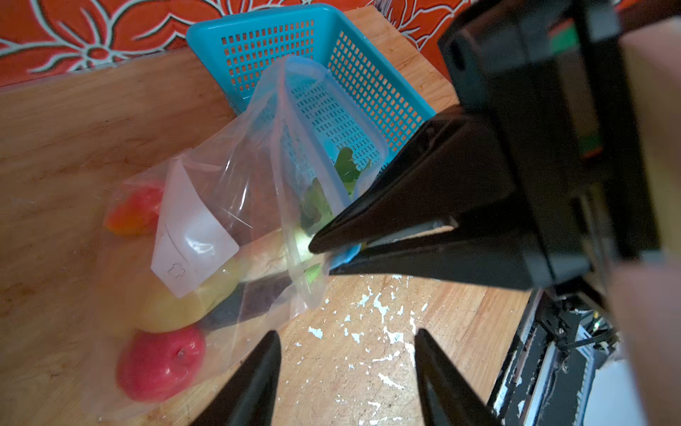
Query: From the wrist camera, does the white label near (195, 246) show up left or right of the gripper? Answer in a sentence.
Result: To line up with the white label near (195, 246), the gripper must shift left.
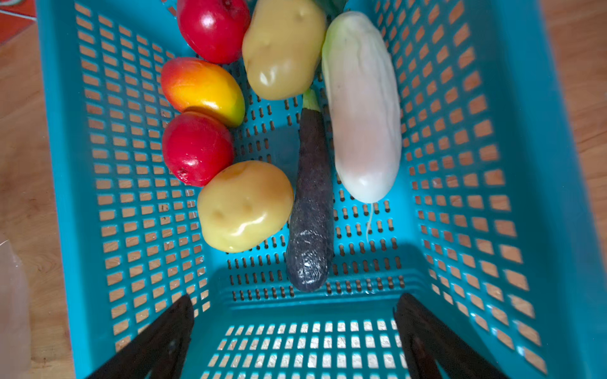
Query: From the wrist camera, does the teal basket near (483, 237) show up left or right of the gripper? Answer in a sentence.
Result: To line up with the teal basket near (483, 237), the gripper must shift right.
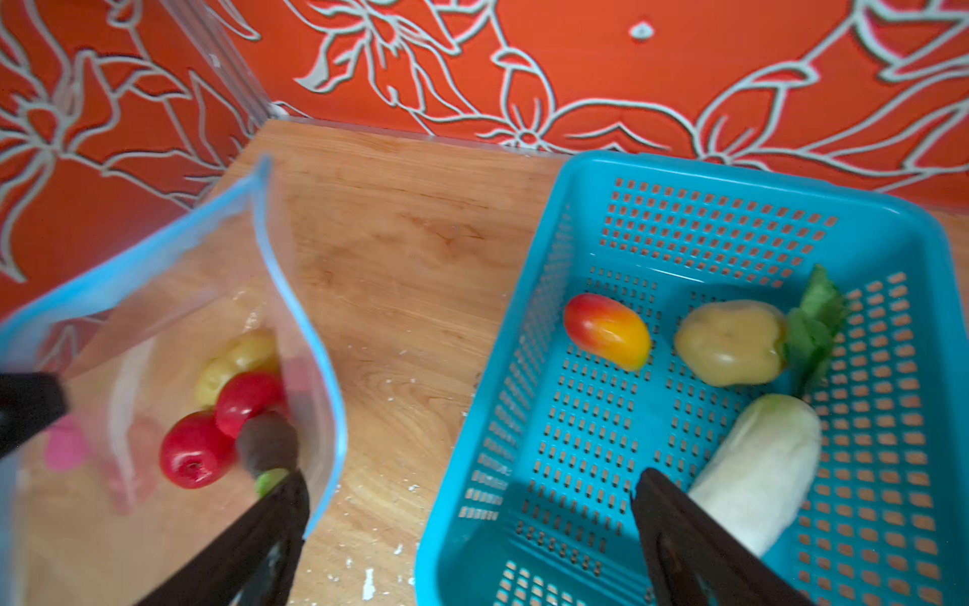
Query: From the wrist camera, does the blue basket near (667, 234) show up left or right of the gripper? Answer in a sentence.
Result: To line up with the blue basket near (667, 234), the gripper must shift right.
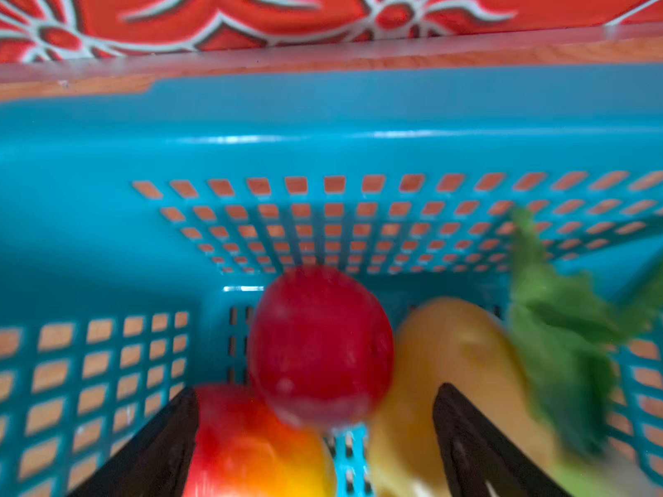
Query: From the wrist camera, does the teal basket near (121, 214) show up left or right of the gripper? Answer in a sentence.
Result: To line up with the teal basket near (121, 214), the gripper must shift left.
